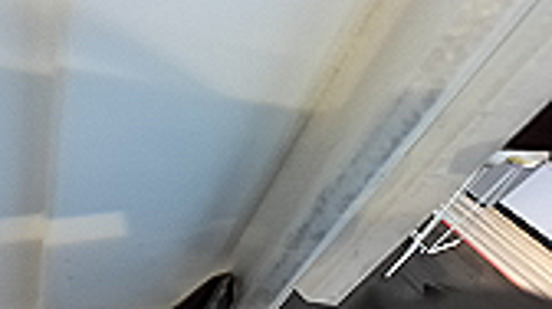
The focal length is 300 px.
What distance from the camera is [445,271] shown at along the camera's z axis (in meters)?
1.801

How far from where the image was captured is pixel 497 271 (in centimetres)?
201.5
